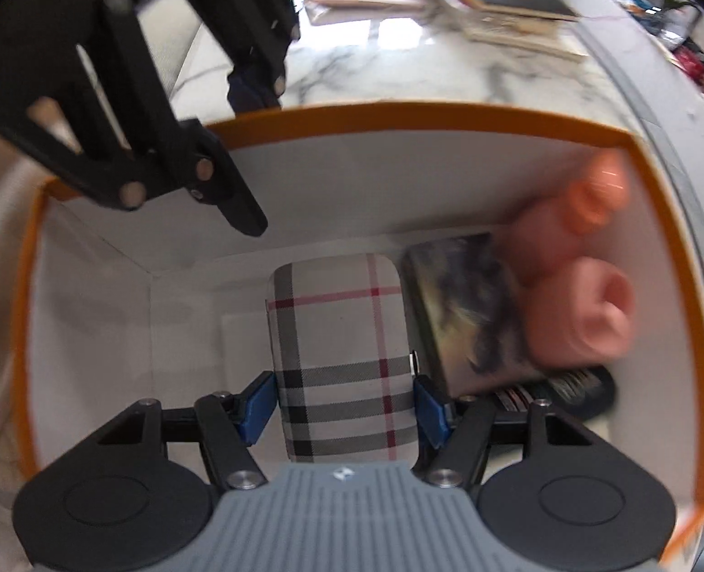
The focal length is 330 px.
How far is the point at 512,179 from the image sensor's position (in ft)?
0.538

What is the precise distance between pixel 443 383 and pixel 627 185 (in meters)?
0.152

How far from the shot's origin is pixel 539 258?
173 mm

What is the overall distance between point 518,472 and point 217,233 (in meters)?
0.182

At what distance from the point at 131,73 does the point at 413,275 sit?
16.8cm

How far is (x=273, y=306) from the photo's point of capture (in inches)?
5.02

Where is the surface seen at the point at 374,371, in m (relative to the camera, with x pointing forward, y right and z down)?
(0.122, 0.008, 0.031)

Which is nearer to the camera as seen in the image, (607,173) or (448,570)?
(448,570)

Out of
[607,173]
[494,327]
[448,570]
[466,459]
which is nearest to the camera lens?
[448,570]

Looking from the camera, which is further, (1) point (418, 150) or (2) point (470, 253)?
(2) point (470, 253)

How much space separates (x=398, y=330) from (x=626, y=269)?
0.139 meters

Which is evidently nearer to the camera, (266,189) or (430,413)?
(430,413)

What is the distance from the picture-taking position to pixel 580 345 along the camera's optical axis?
143mm

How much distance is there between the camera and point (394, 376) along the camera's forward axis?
0.122 meters

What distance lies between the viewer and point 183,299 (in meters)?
0.208

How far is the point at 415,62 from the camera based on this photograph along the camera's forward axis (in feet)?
0.923

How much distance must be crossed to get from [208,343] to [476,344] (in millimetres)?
162

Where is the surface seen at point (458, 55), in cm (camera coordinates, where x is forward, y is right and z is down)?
(29.2, 11.4, -24.8)

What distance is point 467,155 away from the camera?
0.144 m

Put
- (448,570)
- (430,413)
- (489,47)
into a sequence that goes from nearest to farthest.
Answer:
(448,570), (430,413), (489,47)

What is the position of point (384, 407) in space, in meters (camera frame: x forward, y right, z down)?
(0.121, 0.012, 0.045)

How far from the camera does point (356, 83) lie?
0.874 ft

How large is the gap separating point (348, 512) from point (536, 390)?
0.533ft
